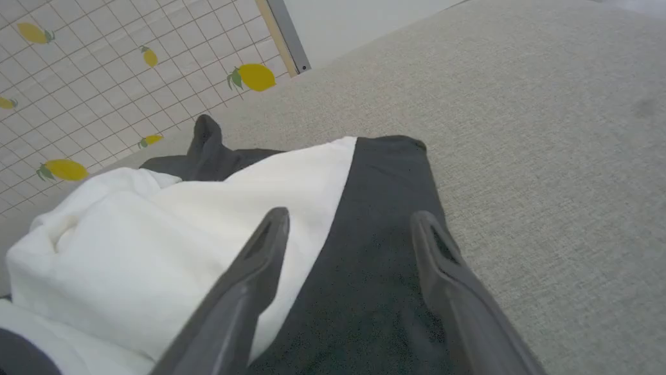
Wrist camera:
**Question:** From the camera, how far is the point at (x=58, y=125)? Roughly is fine. Say it as you would aloud.
**Answer:** seventy-nine centimetres

**Question:** depth from camera for the point at (x=37, y=298)
Roughly is fine. Say it as you would aloud.
**Answer:** fifteen centimetres

**Question:** How far do you reckon the point at (x=58, y=125) is from the point at (x=186, y=344)? Roughly is fine. Say it as you would aloud.
**Answer:** one hundred one centimetres

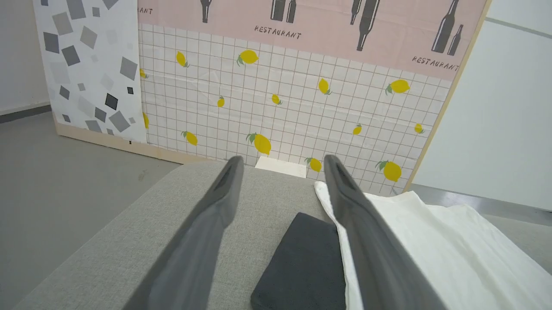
**Question:** From the camera, how far is the point at (x=493, y=245)? Roughly is fine. Say it as you would aloud.
**Answer:** thirty-two centimetres

**Question:** depth from camera for the point at (x=477, y=102)
Roughly is fine. Say it as you would aloud.
**Answer:** ninety-four centimetres

**Question:** How far do you reckon the point at (x=477, y=102) is from the point at (x=493, y=245)? Roughly is fine. Say it as you would aloud.
**Answer:** ninety-three centimetres

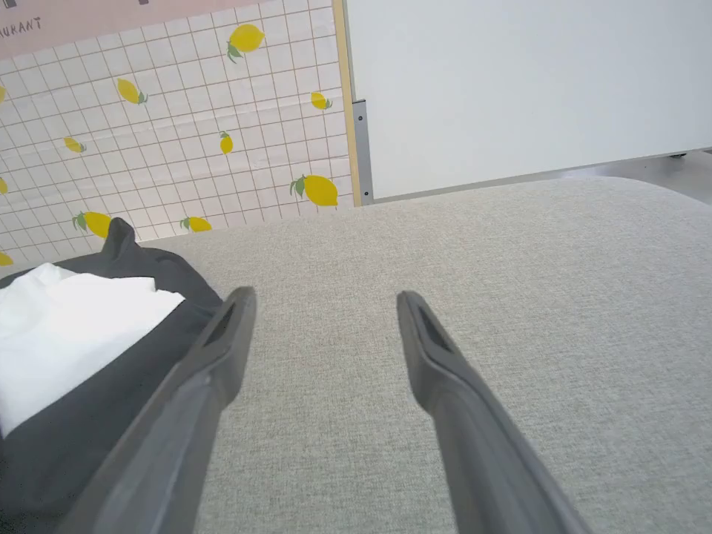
**Question:** From the camera, how far is the point at (x=494, y=202)? Roughly is fine. Say it as you would aloud.
**Answer:** forty-one centimetres

**Question:** depth from camera for the point at (x=369, y=280)
Roughly is fine. Say it as you would aloud.
**Answer:** twenty-nine centimetres

**Question:** How far do you reckon the point at (x=317, y=245) is from the point at (x=494, y=202)? Roughly is fine. Say it as you would aloud.
**Answer:** twenty centimetres

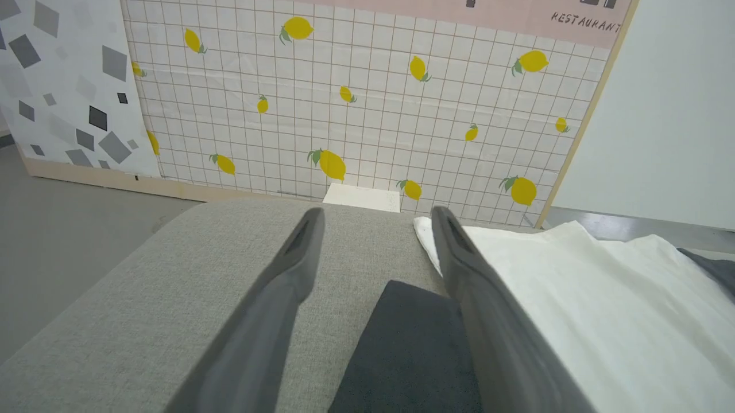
**Question:** From the camera, how far is the point at (x=402, y=70)? Roughly is fine. Say it as you would aloud.
**Answer:** seventy-three centimetres

**Question:** depth from camera for the point at (x=397, y=23)
Roughly is fine. Say it as you would aloud.
**Answer:** sixty-eight centimetres

**Question:** How far do you reckon the point at (x=397, y=23) is from the point at (x=416, y=358)? Roughly is fine. Say it as you would aloud.
**Answer:** seventy-three centimetres

